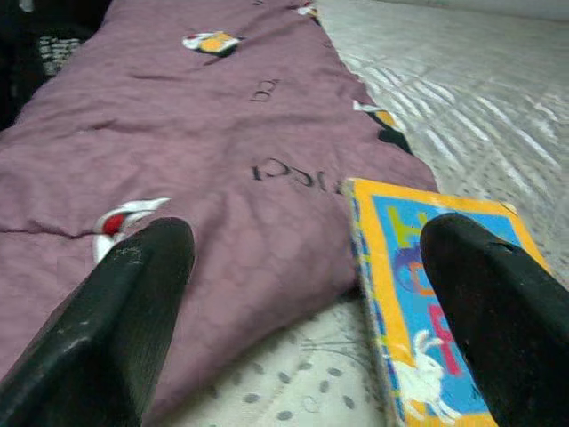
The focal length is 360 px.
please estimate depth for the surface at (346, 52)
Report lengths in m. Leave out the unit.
0.720
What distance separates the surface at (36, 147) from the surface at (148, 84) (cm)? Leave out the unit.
18.7
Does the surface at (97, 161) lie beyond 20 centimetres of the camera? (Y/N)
Y
